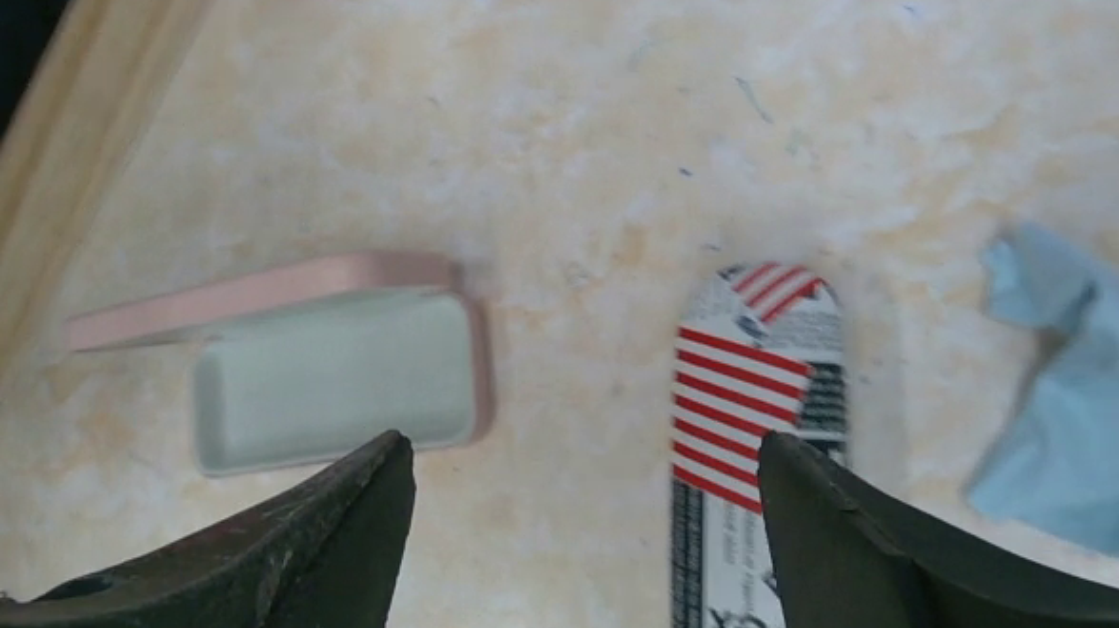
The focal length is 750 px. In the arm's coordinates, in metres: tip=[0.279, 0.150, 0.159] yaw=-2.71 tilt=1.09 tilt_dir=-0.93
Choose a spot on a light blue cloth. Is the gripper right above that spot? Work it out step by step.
Light blue cloth: pixel (1106, 455)
Spot straight below the gripper: (716, 456)
Gap right in the image: about 0.120 m
Gap up in the image: about -0.001 m
Image right, in the arm's axes = (cos(yaw), sin(yaw)) = (cos(-2.71), sin(-2.71)) = (-0.908, -0.418)
Image up, in the arm's axes = (-sin(yaw), cos(yaw)) = (0.418, -0.908)
Move = gap right * image right + gap up * image up = 0.120 * (-0.908, -0.418) + (-0.001) * (0.418, -0.908) = (-0.109, -0.049) m
Goal = tip + move = (0.279, 0.150) + (-0.109, -0.049) = (0.170, 0.101) m
Distance to move = sqrt((-0.109)^2 + (-0.049)^2) = 0.120 m
Lined up (within 0.02 m)? 0.120 >= 0.02, so no
